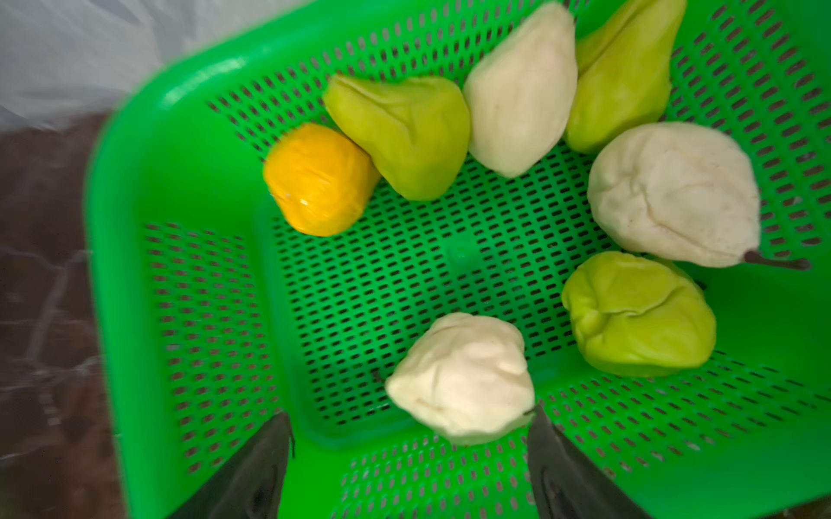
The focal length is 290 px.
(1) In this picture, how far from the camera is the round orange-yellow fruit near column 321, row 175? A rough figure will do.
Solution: I'd estimate 0.17 metres.
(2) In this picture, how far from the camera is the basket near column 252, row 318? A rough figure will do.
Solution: I'd estimate 0.21 metres.
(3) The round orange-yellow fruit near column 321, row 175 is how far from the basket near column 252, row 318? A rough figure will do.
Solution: That's roughly 0.11 metres.
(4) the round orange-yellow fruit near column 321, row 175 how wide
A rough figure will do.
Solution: It measures about 0.07 metres.
